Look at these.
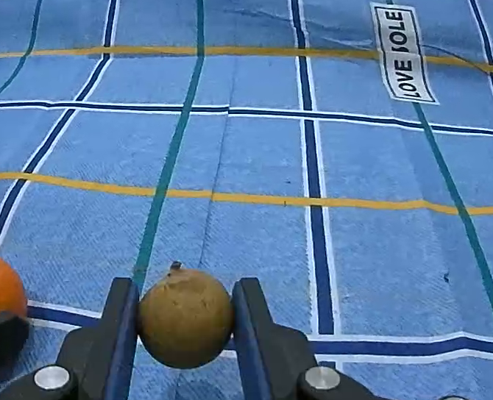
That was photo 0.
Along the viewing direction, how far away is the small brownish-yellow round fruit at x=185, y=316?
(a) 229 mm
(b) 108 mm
(b)

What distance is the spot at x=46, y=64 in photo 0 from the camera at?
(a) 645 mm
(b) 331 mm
(b)

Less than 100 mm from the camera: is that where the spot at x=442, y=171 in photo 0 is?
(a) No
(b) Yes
(a)

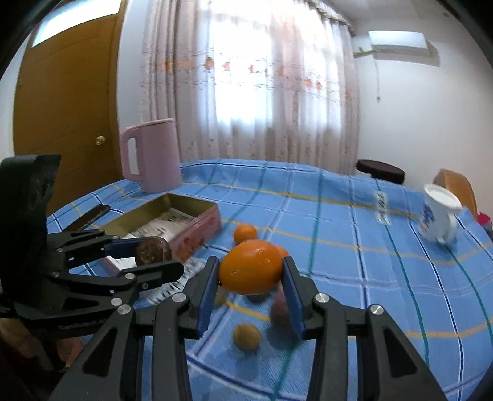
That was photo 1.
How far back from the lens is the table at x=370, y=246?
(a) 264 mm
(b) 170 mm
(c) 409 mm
(a)

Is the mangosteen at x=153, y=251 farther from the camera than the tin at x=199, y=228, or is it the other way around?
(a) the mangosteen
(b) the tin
(b)

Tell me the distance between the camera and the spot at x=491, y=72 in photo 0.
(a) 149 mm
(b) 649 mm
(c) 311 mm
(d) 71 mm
(c)

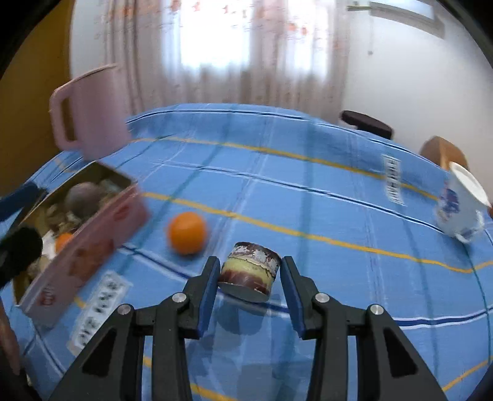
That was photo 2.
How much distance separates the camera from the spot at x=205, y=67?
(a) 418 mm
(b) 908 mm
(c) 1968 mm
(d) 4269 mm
(b)

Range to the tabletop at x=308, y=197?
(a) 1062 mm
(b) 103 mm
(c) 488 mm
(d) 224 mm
(d)

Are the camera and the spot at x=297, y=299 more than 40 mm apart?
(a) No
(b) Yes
(b)

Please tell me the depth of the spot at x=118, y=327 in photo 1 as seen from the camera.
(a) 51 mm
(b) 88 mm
(a)

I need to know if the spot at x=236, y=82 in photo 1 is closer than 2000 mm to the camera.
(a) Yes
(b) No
(a)

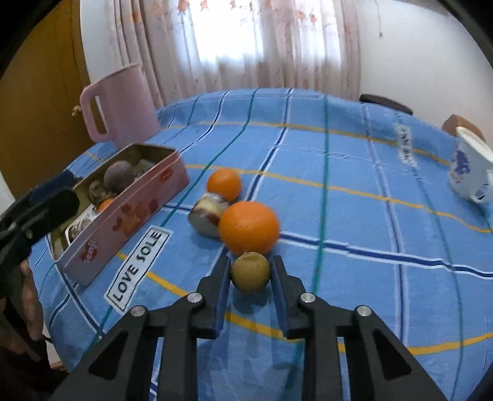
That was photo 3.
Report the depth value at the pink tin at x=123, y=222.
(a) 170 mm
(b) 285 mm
(a)

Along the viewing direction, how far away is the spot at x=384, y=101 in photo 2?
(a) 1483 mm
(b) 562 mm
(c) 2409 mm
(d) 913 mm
(a)

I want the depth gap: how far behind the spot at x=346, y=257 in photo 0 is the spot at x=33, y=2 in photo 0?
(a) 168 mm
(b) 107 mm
(a)

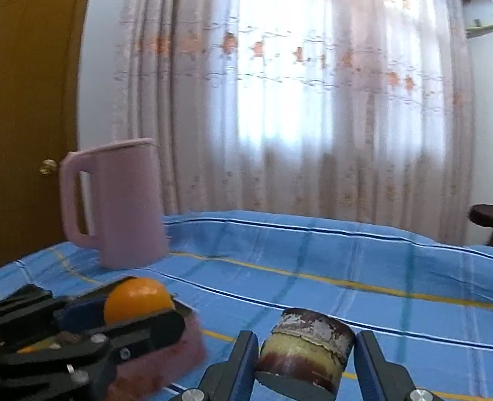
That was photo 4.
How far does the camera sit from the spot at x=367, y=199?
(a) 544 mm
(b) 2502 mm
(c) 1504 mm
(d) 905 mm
(c)

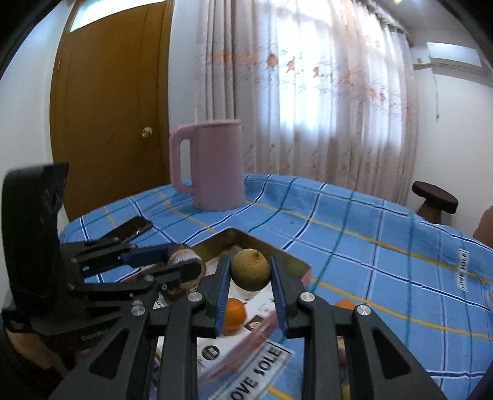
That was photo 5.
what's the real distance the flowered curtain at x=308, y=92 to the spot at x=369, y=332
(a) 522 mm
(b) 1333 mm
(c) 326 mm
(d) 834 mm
(b)

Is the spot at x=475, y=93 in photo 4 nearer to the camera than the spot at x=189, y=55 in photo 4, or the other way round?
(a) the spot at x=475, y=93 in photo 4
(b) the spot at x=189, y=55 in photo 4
(b)

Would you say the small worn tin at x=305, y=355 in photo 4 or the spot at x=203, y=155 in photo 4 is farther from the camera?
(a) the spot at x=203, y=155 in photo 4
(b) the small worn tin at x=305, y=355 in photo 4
(a)

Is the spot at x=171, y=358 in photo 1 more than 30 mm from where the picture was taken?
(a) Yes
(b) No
(a)

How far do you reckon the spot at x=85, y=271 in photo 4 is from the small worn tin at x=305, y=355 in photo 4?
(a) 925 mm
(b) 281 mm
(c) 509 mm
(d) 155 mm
(c)

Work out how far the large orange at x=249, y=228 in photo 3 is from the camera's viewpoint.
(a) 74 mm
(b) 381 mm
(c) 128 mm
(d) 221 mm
(c)

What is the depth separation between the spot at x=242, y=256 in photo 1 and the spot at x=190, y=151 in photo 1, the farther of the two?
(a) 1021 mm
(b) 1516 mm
(a)

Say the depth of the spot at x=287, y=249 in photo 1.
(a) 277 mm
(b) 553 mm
(a)

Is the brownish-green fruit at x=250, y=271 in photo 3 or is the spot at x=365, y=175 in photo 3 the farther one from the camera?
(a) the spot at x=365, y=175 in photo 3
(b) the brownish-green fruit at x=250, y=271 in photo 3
(a)

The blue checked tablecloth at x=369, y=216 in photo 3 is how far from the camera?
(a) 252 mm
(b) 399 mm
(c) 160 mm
(c)

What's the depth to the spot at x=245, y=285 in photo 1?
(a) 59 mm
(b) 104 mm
(b)

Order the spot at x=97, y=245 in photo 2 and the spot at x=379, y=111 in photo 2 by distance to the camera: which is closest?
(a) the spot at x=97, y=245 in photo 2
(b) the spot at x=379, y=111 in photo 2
(a)

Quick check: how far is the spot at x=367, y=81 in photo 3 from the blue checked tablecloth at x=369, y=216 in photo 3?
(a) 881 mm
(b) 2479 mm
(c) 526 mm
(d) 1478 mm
(b)

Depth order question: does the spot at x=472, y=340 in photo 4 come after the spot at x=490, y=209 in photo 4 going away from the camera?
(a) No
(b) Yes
(a)

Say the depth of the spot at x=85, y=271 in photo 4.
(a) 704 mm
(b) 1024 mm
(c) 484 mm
(c)

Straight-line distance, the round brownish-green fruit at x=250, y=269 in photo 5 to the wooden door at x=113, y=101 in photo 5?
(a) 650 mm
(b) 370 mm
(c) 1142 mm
(c)

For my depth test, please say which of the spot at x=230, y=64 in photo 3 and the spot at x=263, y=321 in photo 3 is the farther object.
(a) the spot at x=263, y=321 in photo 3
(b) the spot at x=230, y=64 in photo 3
(b)

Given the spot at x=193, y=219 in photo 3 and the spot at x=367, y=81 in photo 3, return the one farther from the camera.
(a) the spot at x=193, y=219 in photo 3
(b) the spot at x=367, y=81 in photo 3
(b)

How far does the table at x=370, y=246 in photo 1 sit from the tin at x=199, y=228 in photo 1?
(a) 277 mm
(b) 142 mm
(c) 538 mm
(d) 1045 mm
(a)

